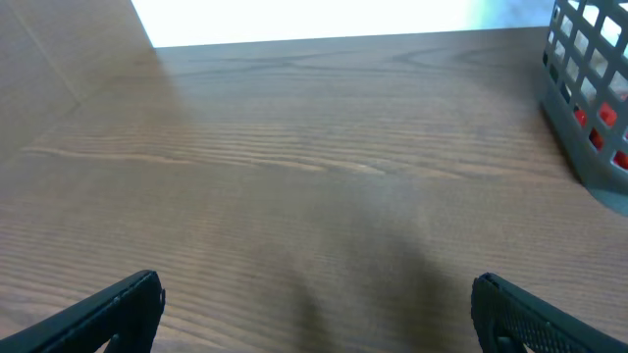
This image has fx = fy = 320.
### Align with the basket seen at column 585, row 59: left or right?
Right

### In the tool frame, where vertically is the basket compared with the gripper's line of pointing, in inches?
1.8 inches up

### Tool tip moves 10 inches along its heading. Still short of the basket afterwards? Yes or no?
No

